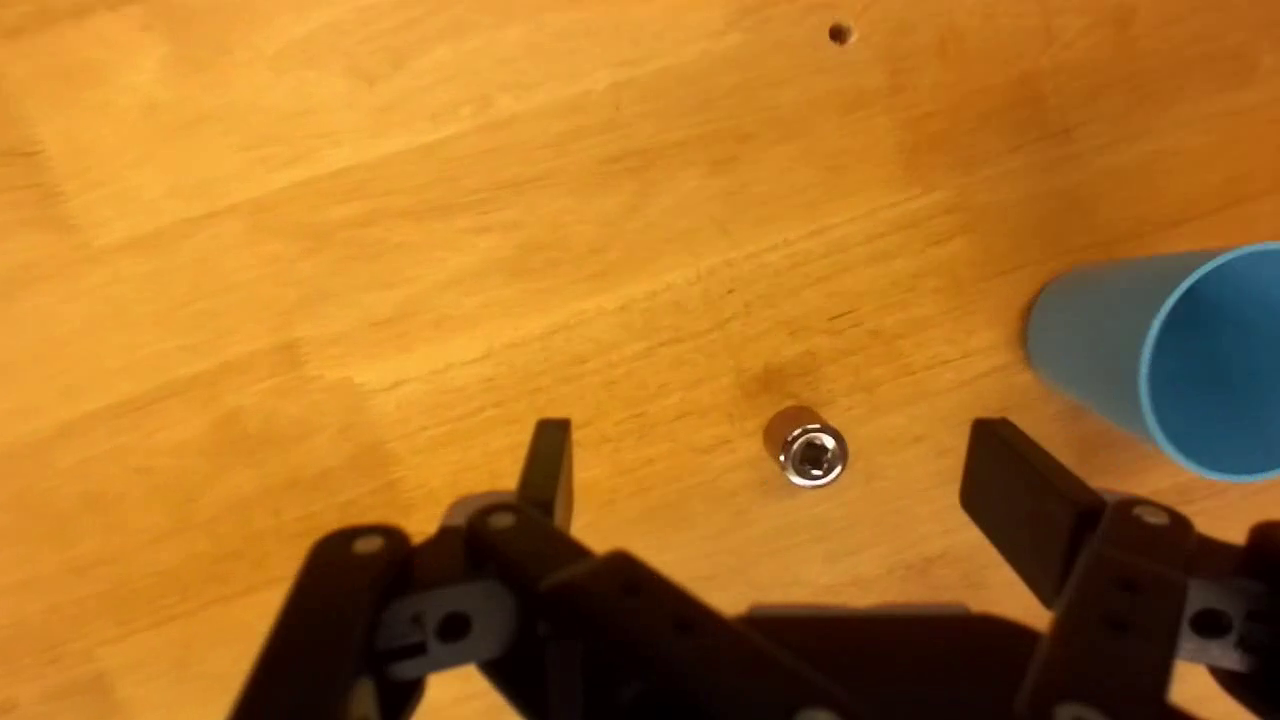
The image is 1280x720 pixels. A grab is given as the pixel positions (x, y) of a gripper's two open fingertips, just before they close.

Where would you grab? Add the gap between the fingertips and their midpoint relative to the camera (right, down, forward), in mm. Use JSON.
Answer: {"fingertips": [[754, 477], [841, 398]], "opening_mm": 47, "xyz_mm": [63, 30, 297]}

